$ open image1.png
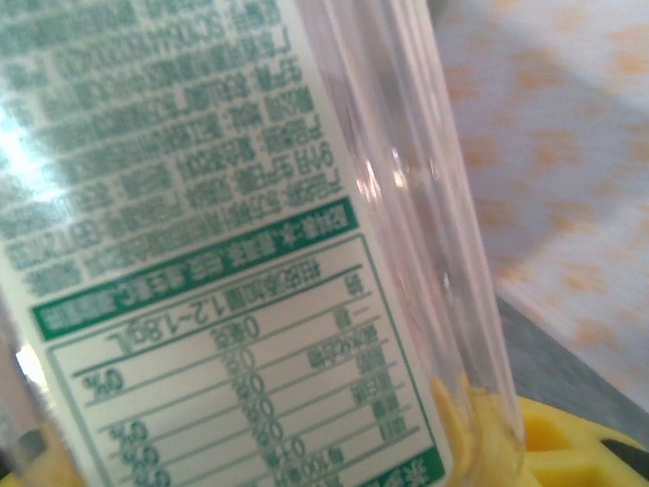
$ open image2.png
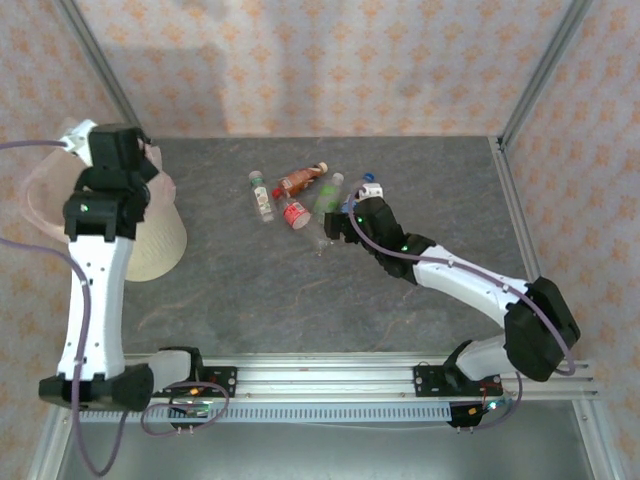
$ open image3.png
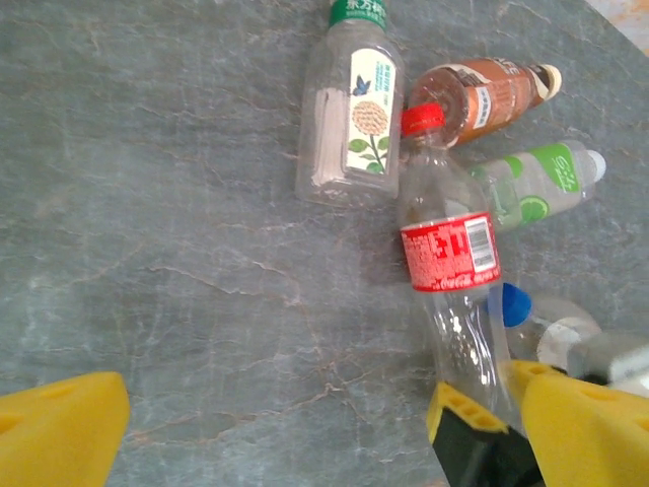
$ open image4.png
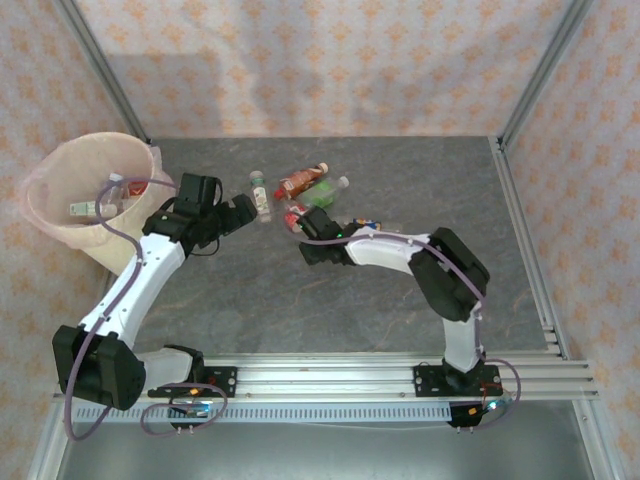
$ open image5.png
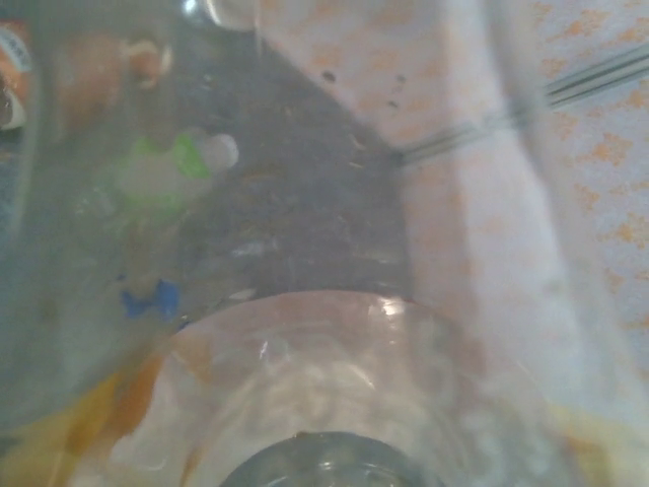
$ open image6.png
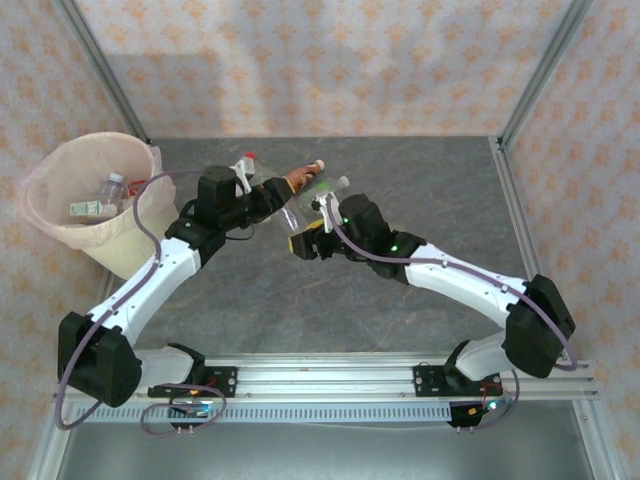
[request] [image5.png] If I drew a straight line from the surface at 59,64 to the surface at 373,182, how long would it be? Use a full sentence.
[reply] The surface at 59,64 and the surface at 373,182 sit about 49.0 cm from each other.
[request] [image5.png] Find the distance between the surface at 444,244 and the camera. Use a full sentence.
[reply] The surface at 444,244 appears at a camera distance of 80.9 cm.
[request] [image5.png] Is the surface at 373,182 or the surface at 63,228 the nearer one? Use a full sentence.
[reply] When the surface at 373,182 and the surface at 63,228 are compared by distance to the camera, the closer is the surface at 63,228.
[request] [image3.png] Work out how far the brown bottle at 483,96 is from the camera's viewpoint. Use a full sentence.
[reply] The brown bottle at 483,96 is at a depth of 27.3 cm.
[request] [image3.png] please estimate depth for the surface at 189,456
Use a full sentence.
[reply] From where the picture was taken, the surface at 189,456 is about 24.3 cm away.
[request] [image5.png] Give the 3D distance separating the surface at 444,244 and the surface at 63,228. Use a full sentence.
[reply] The surface at 444,244 and the surface at 63,228 are 68.3 cm apart.
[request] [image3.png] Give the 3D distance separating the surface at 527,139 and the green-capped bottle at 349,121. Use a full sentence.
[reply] Measured in 3D, the distance from the surface at 527,139 to the green-capped bottle at 349,121 is 23.4 cm.
